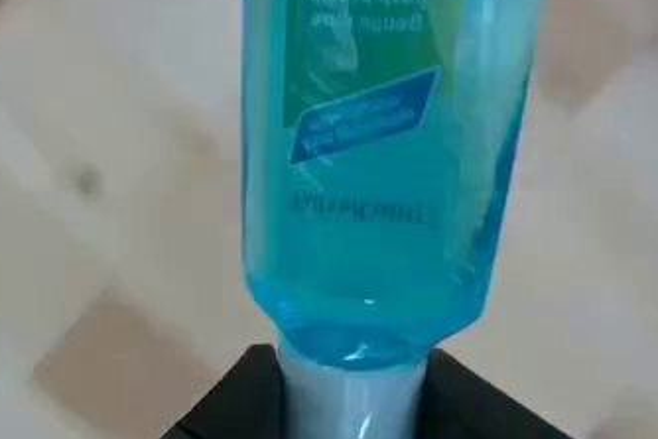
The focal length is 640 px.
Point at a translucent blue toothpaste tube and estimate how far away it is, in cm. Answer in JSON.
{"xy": [389, 113], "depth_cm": 7.1}
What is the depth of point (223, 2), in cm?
18.2
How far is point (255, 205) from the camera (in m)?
0.083
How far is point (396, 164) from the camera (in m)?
0.073
